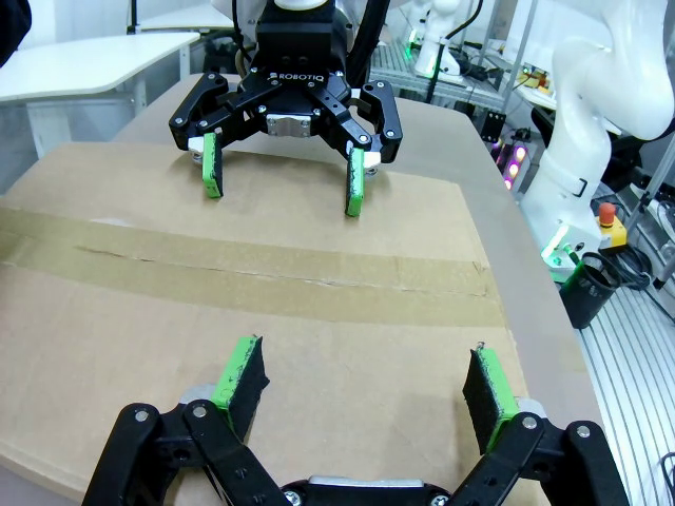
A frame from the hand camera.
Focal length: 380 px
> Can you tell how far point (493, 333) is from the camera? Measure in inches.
It's 6.9 inches away.
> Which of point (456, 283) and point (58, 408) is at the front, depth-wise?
Pretty sure it's point (58, 408).
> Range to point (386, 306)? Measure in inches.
7.0 inches.
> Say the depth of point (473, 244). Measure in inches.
9.1 inches.
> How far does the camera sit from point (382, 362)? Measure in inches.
Approximately 6.0 inches.
